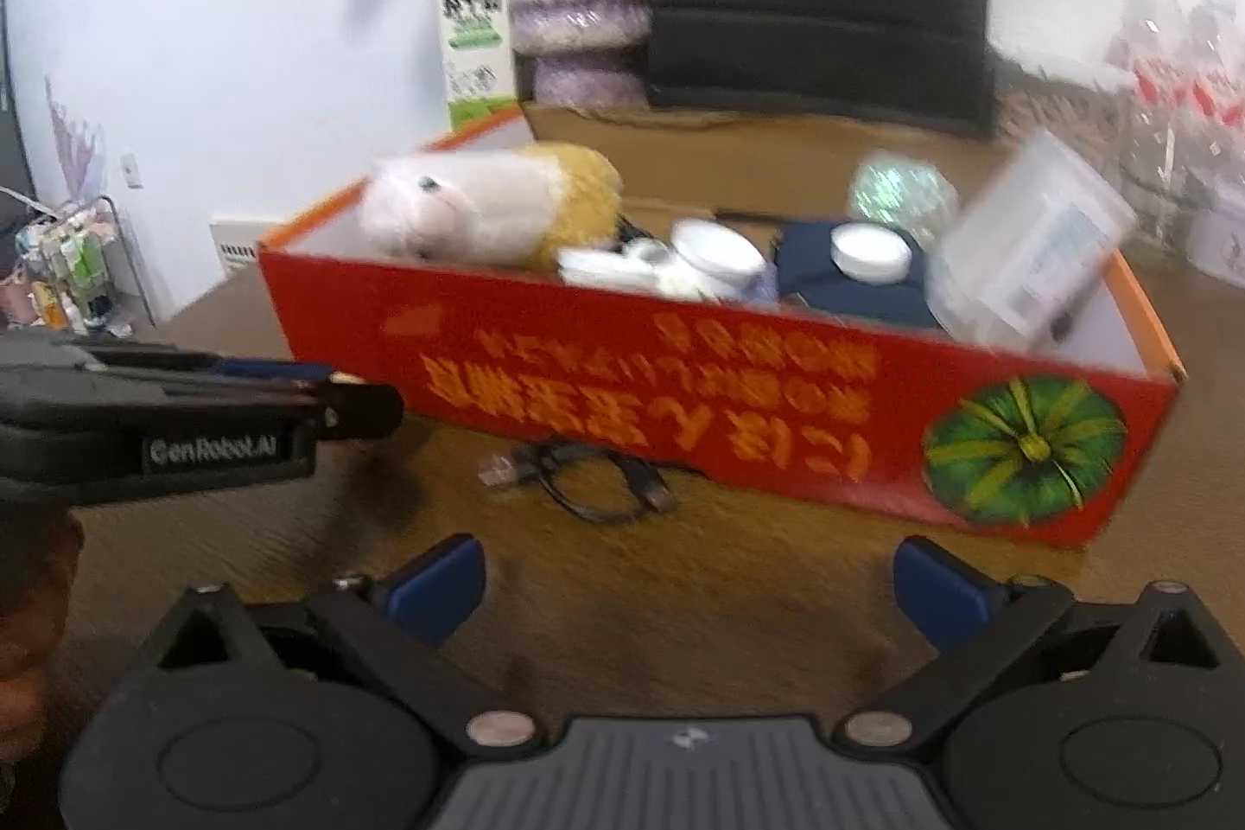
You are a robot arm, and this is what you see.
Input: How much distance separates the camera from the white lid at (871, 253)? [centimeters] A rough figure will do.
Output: 24 centimeters
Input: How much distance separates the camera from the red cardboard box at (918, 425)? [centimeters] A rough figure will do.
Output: 17 centimeters
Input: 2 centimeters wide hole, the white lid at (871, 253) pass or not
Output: Nope
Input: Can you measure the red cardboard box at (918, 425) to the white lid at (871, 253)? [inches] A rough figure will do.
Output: 4 inches
